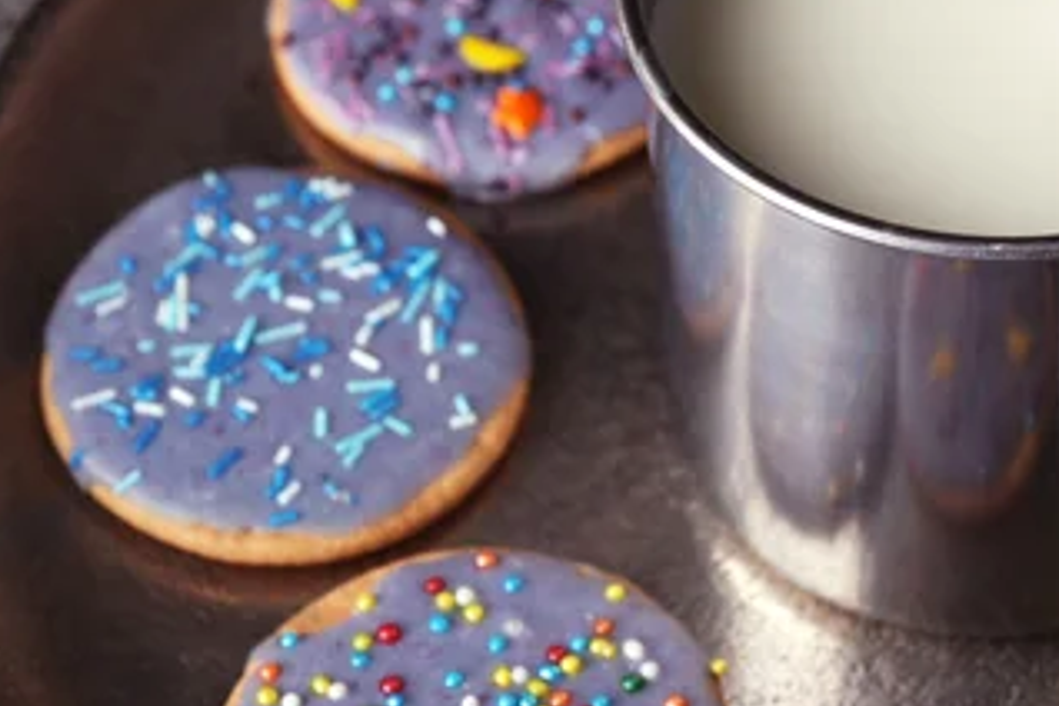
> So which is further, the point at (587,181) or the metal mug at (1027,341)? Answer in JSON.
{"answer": "point at (587,181)"}
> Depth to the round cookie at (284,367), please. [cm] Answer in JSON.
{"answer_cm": 50.0}
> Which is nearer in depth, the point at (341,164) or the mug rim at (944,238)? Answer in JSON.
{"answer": "mug rim at (944,238)"}
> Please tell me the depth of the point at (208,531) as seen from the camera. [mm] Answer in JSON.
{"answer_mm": 486}
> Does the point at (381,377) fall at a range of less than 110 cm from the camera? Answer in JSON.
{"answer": true}
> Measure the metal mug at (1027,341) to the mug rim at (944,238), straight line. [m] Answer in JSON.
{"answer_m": 0.021}
